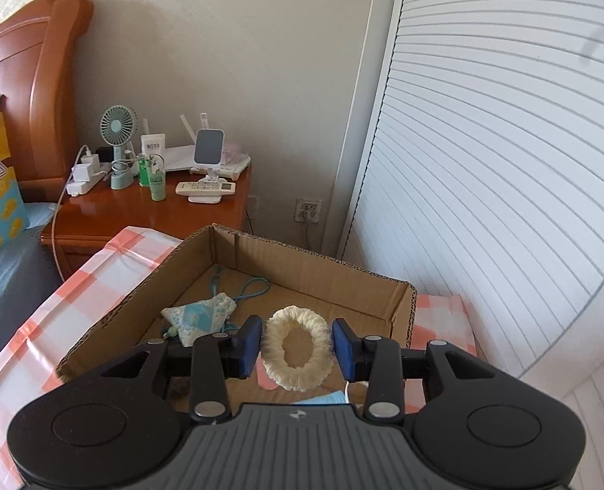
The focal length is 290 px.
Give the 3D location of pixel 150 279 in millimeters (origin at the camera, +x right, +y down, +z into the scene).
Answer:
(-151, 34, 266)

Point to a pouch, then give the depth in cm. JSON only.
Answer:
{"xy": [201, 315], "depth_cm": 27.1}

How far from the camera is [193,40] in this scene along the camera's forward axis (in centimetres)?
63.0

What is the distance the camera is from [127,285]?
0.343 metres

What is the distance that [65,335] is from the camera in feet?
0.852

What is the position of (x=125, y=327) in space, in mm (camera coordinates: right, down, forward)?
(-169, 78, 239)

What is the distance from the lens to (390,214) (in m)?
0.686

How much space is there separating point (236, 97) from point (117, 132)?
345 mm

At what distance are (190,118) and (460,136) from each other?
0.711 metres

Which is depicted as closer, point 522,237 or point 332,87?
point 522,237

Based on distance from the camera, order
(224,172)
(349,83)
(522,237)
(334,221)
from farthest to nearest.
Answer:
(334,221) → (349,83) → (224,172) → (522,237)

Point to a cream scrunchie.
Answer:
(296, 354)

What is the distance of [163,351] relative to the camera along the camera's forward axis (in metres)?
0.079

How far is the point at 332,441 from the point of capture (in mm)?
46

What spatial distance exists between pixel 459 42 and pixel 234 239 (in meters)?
0.500

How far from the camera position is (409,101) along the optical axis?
1.917 ft

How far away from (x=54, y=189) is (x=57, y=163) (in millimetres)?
73

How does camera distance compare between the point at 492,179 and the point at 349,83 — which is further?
the point at 349,83

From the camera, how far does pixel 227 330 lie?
0.977ft

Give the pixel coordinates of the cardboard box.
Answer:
(403, 301)
